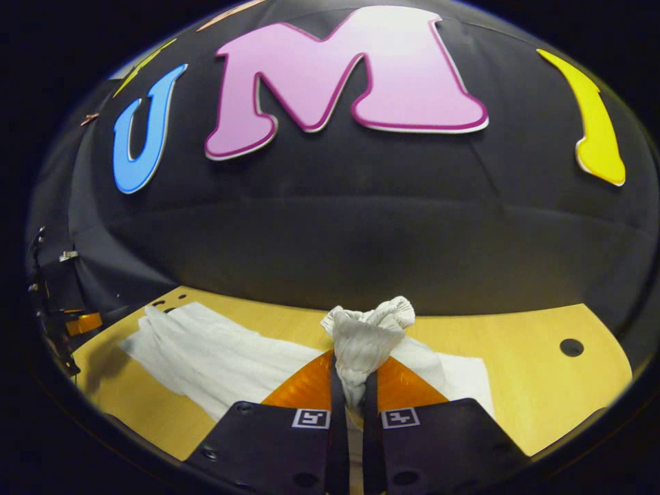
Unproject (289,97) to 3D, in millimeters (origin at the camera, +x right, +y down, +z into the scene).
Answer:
(-43, -161, 161)

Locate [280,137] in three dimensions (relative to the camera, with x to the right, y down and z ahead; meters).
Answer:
(-0.051, -0.122, 0.188)

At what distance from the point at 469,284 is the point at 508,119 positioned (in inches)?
8.32

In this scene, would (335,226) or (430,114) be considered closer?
(430,114)

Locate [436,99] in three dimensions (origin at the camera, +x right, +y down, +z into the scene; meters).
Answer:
(0.088, -0.149, 0.134)

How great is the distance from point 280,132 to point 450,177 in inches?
6.62

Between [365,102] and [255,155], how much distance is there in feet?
0.407

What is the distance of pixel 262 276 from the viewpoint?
0.284 m

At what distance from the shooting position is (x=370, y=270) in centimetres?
23.7

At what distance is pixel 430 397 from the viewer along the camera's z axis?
0.067 meters

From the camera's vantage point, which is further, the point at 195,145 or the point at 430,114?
the point at 195,145

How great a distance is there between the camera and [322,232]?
231mm

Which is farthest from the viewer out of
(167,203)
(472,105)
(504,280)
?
(167,203)

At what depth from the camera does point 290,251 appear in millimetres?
253

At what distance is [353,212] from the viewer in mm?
211

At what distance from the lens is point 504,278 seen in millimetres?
196

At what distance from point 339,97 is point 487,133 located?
140mm

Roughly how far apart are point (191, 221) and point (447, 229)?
1.074ft

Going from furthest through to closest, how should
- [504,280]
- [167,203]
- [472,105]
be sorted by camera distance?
1. [167,203]
2. [504,280]
3. [472,105]

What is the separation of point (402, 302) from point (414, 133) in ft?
0.529

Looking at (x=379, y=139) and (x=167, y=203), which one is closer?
(x=379, y=139)

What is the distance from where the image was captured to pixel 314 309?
0.948 feet

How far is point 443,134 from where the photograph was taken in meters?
0.150
